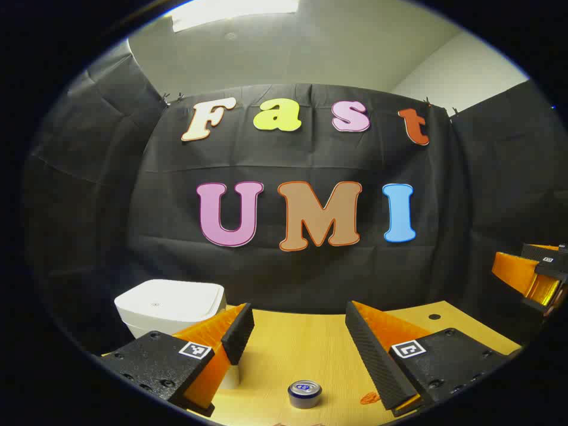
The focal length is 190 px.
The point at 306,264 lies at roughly 0.727 meters from the camera.
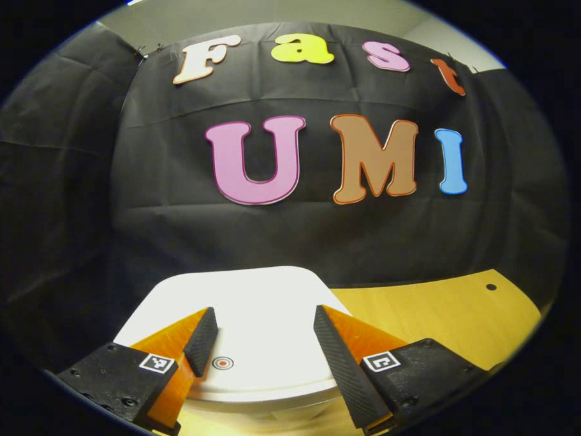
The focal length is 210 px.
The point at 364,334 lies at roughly 0.098 meters from the camera.
